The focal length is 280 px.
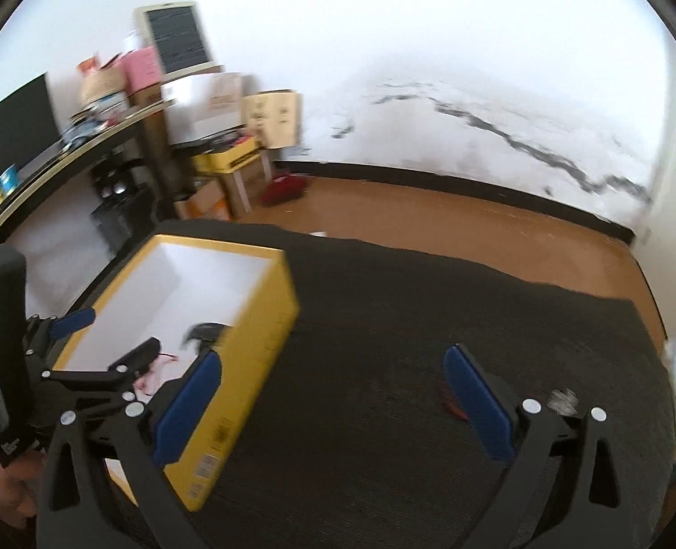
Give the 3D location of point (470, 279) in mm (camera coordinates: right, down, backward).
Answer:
(206, 8, -393)

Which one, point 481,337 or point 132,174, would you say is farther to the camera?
point 132,174

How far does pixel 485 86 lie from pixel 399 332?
1311mm

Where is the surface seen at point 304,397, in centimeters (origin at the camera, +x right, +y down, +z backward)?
(-3.8, 14.0, -29.0)

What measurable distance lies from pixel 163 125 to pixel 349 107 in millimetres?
995

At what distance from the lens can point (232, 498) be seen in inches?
7.93

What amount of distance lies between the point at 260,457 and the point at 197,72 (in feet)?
6.060

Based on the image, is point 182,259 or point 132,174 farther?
point 132,174

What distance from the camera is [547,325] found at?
0.313 meters

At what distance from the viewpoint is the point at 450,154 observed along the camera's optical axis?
127.4 centimetres

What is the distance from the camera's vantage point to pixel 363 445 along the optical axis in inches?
9.66

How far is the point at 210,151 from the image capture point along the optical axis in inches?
44.73

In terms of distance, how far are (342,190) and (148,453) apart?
1.580 m

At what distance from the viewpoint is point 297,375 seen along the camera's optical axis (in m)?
0.311

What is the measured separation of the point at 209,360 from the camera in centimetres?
9.8

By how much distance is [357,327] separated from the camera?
353mm

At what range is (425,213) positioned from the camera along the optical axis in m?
1.303

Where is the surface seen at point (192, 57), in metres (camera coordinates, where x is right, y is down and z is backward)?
(-0.862, -1.295, -1.073)

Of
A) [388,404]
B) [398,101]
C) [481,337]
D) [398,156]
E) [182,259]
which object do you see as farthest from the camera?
[398,156]

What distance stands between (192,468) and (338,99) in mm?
1584

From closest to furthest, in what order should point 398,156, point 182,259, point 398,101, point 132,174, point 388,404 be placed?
point 388,404 < point 182,259 < point 132,174 < point 398,101 < point 398,156

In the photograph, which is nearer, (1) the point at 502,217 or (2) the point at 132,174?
(2) the point at 132,174

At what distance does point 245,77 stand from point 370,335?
1.731 m
